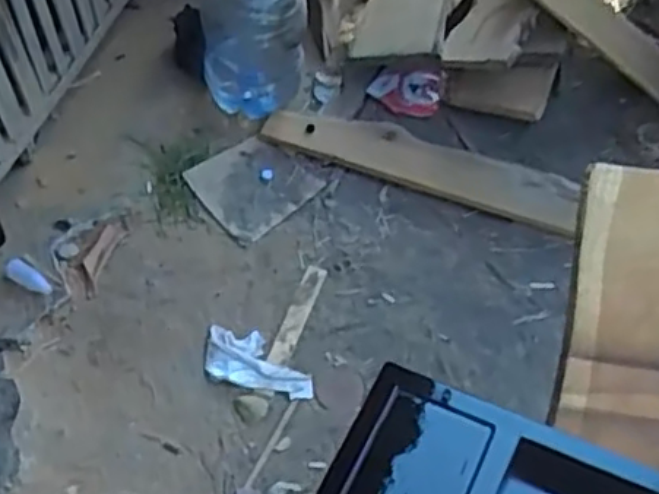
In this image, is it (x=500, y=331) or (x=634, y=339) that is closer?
(x=634, y=339)

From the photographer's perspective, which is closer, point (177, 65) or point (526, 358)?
point (526, 358)

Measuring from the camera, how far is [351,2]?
6.772ft

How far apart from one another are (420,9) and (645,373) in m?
1.447

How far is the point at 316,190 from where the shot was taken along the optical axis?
179.1 centimetres

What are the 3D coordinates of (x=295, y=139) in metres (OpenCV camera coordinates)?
(-0.076, -0.239, 1.840)

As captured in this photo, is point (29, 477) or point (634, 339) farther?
point (29, 477)

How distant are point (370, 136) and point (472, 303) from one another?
1.514 feet

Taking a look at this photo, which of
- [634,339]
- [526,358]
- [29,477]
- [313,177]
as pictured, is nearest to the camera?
[634,339]

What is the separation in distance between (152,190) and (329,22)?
0.651 metres

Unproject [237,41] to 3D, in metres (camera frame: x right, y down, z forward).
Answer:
(-0.205, -0.455, 1.825)

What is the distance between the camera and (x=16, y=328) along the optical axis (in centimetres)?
149.5

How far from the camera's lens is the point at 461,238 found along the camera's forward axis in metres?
1.752

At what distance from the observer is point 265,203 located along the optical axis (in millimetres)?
1760

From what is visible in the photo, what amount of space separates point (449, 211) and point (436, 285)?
0.195 meters

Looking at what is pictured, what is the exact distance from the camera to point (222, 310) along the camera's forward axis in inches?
63.91

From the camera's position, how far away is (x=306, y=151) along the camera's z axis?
71.86 inches

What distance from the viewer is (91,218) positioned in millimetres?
1652

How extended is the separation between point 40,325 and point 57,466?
27.6 centimetres

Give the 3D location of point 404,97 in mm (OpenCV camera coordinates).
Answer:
(174, -353, 1971)

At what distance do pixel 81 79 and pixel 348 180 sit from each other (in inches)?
25.14

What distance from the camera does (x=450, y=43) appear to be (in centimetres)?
186.7

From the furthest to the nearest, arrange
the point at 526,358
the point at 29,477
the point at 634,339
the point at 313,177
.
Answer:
the point at 313,177, the point at 526,358, the point at 29,477, the point at 634,339
